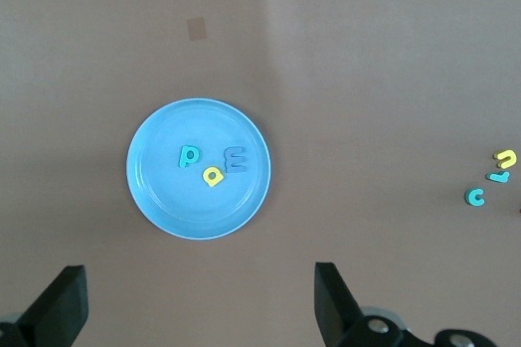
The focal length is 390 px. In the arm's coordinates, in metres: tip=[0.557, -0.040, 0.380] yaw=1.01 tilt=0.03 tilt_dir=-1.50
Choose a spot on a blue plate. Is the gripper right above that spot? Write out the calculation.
Blue plate: pixel (198, 160)
Where the gripper would land: (226, 141)
Gap right in the picture ≈ -0.039 m
Gap up in the picture ≈ -0.026 m
Picture right, in the arm's axes = (cos(yaw), sin(yaw)) = (cos(1.01), sin(1.01)) = (0.532, 0.847)
Picture up, in the arm's axes = (-sin(yaw), cos(yaw)) = (-0.847, 0.532)
Move = gap right · picture right + gap up · picture up = -0.039 · (0.532, 0.847) + (-0.026) · (-0.847, 0.532) = (0.001, -0.047) m
Target = tip + move = (0.557, -0.040) + (0.001, -0.047) = (0.558, -0.087) m
Length of the move = √(0.001² + (-0.047)²) = 0.047 m
Lined up (within 0.02 m)? 0.047 ≥ 0.02, so no
